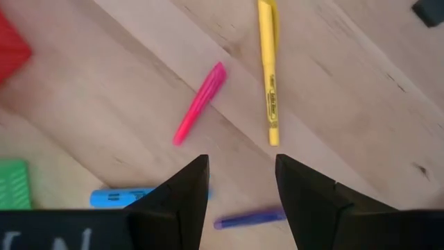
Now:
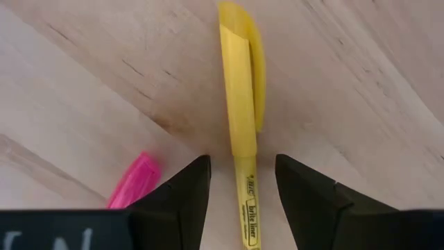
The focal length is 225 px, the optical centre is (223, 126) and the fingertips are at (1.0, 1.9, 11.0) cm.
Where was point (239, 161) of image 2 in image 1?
[266, 66]
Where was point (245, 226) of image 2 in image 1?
[269, 107]
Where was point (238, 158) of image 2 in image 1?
[265, 64]
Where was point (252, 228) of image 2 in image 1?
[273, 107]
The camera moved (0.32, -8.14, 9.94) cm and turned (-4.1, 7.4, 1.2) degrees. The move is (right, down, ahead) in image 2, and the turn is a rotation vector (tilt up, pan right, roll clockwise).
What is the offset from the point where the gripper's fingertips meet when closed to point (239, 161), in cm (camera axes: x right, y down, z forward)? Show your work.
In image 1: (266, 66)
Lens distortion: small
With the camera's turn undone = (266, 66) rotated by (4.1, -7.4, -1.2) degrees = (236, 49)
Shift in y = 49 − 161 = -112 px
Pixels from centre = 49 − 126 = -77 px
Depth = (focal length × move down − pixels from centre × move ahead) ÷ shift = (225 × (-8.14) − (-77) × 9.94) ÷ (-112) = (-1831.5 − (-765.38)) ÷ (-112) = -1066.12 ÷ (-112) = 9.5 cm
Right of the camera = (x − centre x) × depth ÷ focal length = (239 − 223) × 9.5 ÷ 225 = 0.7 cm
Down from the camera = (y − centre y) × depth ÷ focal length = (161 − 126) × 9.5 ÷ 225 = 1.5 cm
From the fingertips = (right, down, depth) − fingertips = (0.7, 1.5, 9.5) − (1.0, 1.9, 11.0) = (-0.3, -0.4, -1.5) cm
Is that point where the fingertips would close? yes
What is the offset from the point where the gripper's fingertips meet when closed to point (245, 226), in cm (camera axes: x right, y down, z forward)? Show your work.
In image 1: (269, 107)
Lens distortion: small
With the camera's turn undone = (269, 107) rotated by (4.1, -7.4, -1.2) degrees = (239, 90)
Shift in y = 90 − 226 = -136 px
Pixels from centre = 90 − 126 = -36 px
Depth = (focal length × move down − pixels from centre × move ahead) ÷ shift = (225 × (-8.14) − (-36) × 9.94) ÷ (-136) = (-1831.5 − (-357.84)) ÷ (-136) = -1473.66 ÷ (-136) = 10.8 cm
Right of the camera = (x − centre x) × depth ÷ focal length = (245 − 223) × 10.8 ÷ 225 = 1.1 cm
Down from the camera = (y − centre y) × depth ÷ focal length = (226 − 126) × 10.8 ÷ 225 = 4.8 cm
From the fingertips = (right, down, depth) − fingertips = (1.1, 4.8, 10.8) − (1.0, 1.9, 11.0) = (0.1, 2.9, -0.2) cm
Is that point where the fingertips would close? no
